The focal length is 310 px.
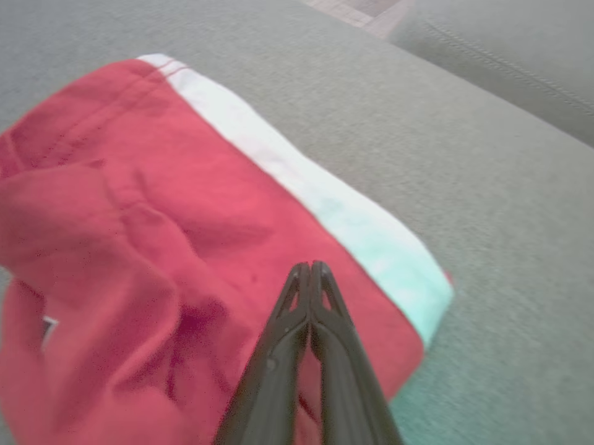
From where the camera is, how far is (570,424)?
11.5 centimetres

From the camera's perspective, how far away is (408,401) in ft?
0.390

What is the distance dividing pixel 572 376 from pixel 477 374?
4.7 centimetres

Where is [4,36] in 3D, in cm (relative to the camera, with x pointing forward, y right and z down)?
(25.9, -24.6, -15.7)

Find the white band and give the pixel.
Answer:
(305, 185)

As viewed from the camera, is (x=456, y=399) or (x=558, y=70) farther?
(x=558, y=70)

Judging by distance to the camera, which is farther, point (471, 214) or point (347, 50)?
point (347, 50)

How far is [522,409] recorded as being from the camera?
118mm

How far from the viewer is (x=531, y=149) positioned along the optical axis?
0.207m

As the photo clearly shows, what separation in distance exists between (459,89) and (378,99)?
73 millimetres

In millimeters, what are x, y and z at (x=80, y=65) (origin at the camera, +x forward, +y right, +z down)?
(231, -159, -115)

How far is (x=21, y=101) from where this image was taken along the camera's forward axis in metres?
0.211

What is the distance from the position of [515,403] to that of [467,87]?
0.227m

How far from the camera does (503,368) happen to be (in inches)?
4.96

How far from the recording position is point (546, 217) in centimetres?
17.3

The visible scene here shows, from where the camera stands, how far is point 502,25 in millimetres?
363

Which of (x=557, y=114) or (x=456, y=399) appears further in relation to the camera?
(x=557, y=114)

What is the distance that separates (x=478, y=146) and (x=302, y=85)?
0.128 m
